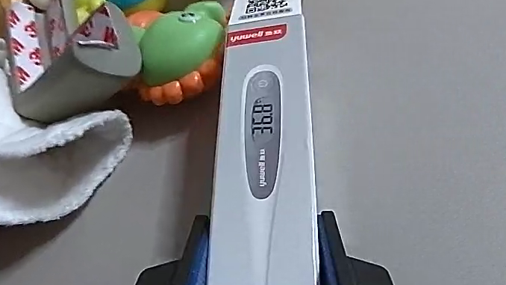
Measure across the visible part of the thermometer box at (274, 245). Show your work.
True size ≈ 2.6 cm
Edges: (206, 246), (318, 245)
Apparent size = √((318 - 206)² + (246 - 245)²) = 112 px
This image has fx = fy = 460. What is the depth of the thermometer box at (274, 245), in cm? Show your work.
Depth = focal length × true size / apparent size = 460 × 2.6 / 112 = 10.7 cm
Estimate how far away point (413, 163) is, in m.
0.14
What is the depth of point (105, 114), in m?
0.16
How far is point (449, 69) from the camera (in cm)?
15.9
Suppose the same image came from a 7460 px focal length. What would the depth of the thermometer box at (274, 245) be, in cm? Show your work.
Depth = focal length × true size / apparent size = 7460 × 2.6 / 112 = 173.2 cm
